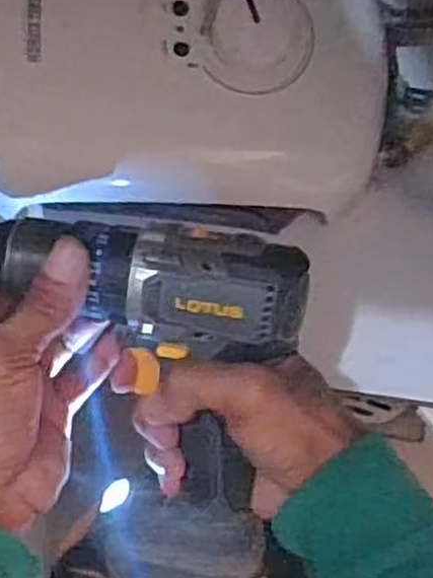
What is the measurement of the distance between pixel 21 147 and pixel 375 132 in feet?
0.668

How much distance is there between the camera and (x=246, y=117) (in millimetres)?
454

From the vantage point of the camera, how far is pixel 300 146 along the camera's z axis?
1.528ft

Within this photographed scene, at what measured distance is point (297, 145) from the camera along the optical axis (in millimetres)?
464

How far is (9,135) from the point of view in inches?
17.36

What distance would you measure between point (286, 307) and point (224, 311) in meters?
0.029

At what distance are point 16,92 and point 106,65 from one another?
0.051 meters

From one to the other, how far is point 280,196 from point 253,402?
15.1 centimetres

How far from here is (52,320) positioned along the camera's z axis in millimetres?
365

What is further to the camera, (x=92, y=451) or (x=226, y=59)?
(x=92, y=451)

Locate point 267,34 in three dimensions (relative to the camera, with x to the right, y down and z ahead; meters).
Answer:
(0.027, -0.137, 0.445)

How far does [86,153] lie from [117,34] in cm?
6.6

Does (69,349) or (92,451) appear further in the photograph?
(92,451)

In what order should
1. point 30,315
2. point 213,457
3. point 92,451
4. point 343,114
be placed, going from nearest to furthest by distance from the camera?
point 30,315 < point 213,457 < point 343,114 < point 92,451

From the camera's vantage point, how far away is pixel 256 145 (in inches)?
18.05

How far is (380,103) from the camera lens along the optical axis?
479 millimetres

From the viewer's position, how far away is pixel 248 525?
0.431m

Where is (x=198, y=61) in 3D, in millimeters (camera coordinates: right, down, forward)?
(-10, -124, 446)

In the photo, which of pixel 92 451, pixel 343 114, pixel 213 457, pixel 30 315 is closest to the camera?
pixel 30 315

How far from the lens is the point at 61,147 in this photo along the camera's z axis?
0.447 m

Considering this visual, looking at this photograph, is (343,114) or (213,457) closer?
(213,457)

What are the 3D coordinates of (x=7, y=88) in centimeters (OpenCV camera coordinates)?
(-11.3, -10.8, 43.6)

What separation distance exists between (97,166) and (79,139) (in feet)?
0.058
